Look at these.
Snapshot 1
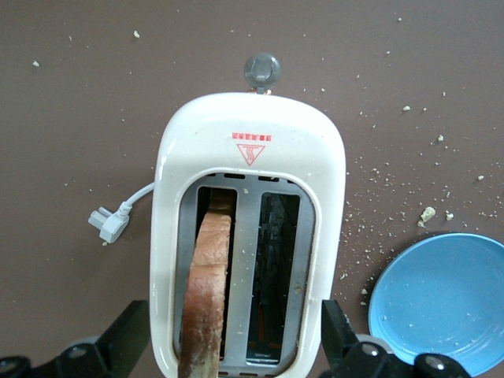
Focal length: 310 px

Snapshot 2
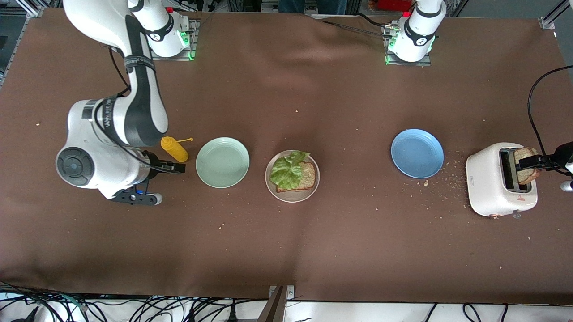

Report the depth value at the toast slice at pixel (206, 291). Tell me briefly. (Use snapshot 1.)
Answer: The camera is 13.9cm from the toast slice at pixel (206, 291).
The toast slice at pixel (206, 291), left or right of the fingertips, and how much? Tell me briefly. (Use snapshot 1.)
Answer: Looks like 1.1cm left.
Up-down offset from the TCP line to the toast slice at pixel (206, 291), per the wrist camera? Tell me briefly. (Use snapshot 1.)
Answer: That's 1.9cm up, gripper frame.
